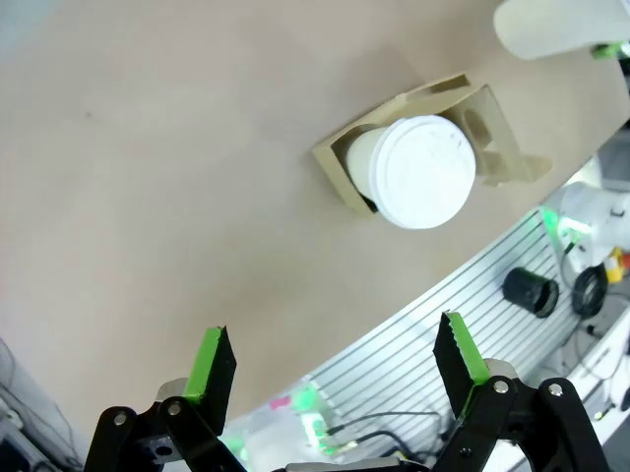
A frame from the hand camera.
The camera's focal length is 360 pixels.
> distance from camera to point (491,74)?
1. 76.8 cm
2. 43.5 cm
2.
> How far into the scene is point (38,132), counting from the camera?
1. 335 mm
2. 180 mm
1.
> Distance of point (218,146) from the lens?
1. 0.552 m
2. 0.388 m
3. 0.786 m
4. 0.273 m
2.
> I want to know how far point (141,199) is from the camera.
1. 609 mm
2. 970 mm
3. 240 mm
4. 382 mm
4.
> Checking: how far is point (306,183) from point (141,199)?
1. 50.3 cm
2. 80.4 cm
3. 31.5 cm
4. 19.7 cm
4.
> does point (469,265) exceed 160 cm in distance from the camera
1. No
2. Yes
1.
